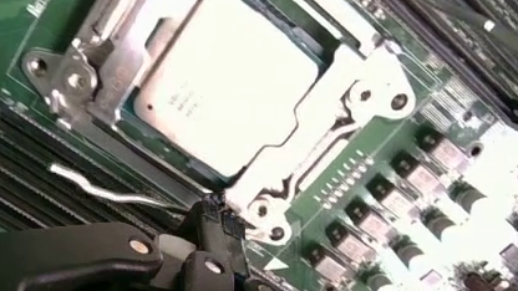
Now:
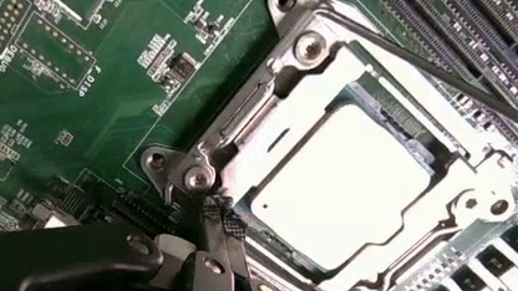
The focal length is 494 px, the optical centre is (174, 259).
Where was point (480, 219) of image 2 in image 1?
[379, 116]
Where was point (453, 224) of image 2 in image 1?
[351, 120]
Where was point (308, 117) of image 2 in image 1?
[180, 6]
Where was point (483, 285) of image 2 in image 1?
[393, 189]
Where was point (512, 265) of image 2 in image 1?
[419, 165]
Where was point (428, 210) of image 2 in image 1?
[322, 105]
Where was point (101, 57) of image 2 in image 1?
out of view
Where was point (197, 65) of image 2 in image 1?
out of view
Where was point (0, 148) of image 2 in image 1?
out of view
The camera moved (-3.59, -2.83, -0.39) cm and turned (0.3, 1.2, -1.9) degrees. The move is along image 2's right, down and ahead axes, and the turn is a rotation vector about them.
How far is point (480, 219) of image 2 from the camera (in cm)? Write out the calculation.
Same point in image 1: (379, 116)
Lens distortion: small
With the camera's turn undone = (379, 116) rotated by (-0.3, -1.2, 1.9) degrees = (371, 127)
Disparity in x = 371 - 480 = -109 px
Pixels from centre = 371 - 174 = 197 px
Depth = (focal length * move right - pixels from centre * move ahead) / disparity = (494 * (-3.59) - 197 * (-0.39)) / (-109) = (-1773.46 - (-76.83)) / (-109) = -1696.63 / (-109) = 15.6 cm
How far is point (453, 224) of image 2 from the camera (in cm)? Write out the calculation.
Same point in image 1: (351, 120)
Lens distortion: small
With the camera's turn undone = (351, 120) rotated by (-0.3, -1.2, 1.9) degrees = (344, 130)
Disparity in x = 344 - 453 = -109 px
Pixels from centre = 344 - 174 = 170 px
Depth = (focal length * move right - pixels from centre * move ahead) / disparity = (494 * (-3.59) - 170 * (-0.39)) / (-109) = (-1773.46 - (-66.3)) / (-109) = -1707.16 / (-109) = 15.7 cm
